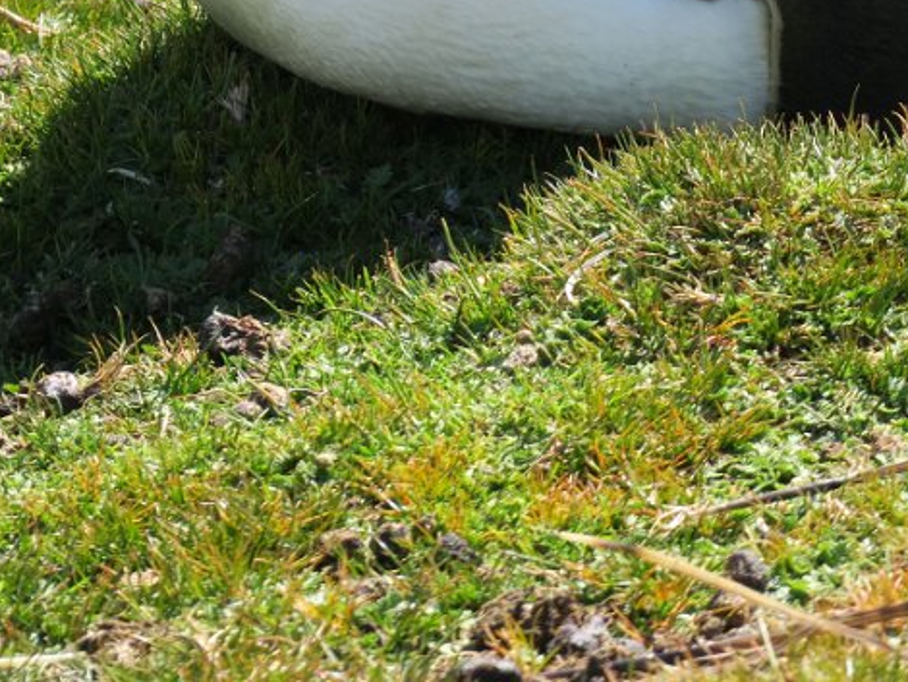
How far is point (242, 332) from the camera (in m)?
9.66
